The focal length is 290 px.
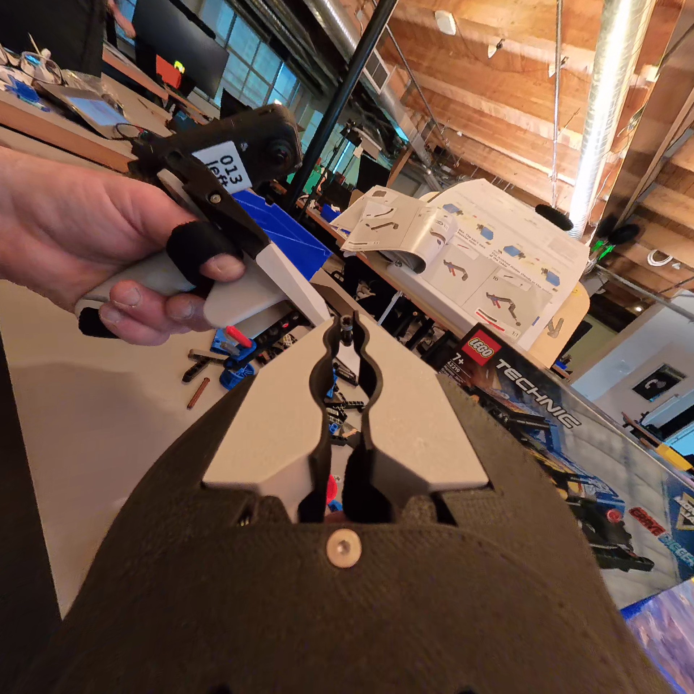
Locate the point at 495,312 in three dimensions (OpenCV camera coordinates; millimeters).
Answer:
(223, -52, 437)

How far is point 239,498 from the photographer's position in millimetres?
60

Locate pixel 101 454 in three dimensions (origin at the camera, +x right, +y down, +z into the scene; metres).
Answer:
(-0.160, 0.070, 0.190)

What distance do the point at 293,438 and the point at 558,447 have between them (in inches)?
12.18

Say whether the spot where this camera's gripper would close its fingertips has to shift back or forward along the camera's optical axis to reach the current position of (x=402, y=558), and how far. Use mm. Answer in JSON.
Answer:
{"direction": "back", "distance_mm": 104}

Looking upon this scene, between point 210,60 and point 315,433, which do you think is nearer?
point 315,433

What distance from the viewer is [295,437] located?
7.3 cm

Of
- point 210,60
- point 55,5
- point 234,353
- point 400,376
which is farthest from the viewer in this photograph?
point 210,60

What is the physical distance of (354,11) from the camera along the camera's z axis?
15.187 ft

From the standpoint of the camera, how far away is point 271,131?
0.682 feet

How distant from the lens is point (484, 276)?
0.47 m

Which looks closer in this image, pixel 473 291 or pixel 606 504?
pixel 606 504

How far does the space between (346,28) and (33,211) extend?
6150 mm

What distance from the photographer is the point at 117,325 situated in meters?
0.18

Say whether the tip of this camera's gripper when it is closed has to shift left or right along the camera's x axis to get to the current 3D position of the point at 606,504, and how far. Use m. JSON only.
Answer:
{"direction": "right", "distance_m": 0.232}

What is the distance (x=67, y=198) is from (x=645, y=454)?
0.45 m

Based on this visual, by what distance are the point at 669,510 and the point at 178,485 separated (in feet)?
1.20

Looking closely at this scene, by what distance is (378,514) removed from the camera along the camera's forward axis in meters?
0.23

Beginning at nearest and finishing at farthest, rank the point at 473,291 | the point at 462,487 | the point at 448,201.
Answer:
the point at 462,487
the point at 473,291
the point at 448,201

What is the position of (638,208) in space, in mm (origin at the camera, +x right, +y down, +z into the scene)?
(4742, -2252, 4731)

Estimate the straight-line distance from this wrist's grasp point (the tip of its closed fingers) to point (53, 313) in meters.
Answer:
0.27

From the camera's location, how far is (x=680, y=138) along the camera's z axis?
3.13m

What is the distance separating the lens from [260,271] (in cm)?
17.2

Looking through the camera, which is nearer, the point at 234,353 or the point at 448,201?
the point at 234,353

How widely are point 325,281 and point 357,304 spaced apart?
11.4 centimetres

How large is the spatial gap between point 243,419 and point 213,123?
22.6 centimetres

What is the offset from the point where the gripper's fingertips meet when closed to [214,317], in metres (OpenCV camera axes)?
(-0.078, -0.002, 0.016)
